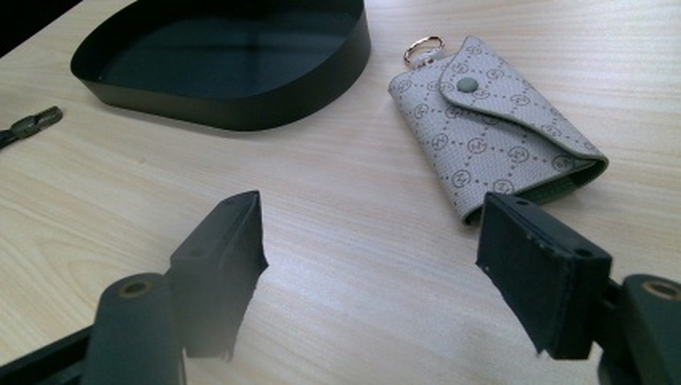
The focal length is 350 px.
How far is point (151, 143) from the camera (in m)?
0.263
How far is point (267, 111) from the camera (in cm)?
22.7
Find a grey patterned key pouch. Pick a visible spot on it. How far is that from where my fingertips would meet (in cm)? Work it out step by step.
Where the fingertips would meet: pixel (367, 212), depth: about 11.2 cm
Grey patterned key pouch: pixel (501, 145), depth: about 15.9 cm
Forward = object depth - fingertip depth = 15.9 - 11.2 = 4.7 cm
Right of the fingertips: about 6.5 cm
Down from the fingertips: about -2.8 cm
Total distance = sqrt(forward^2 + right^2 + down^2) = sqrt(4.7^2 + 6.5^2 + (-2.8)^2) = 8.5 cm
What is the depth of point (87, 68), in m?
0.336
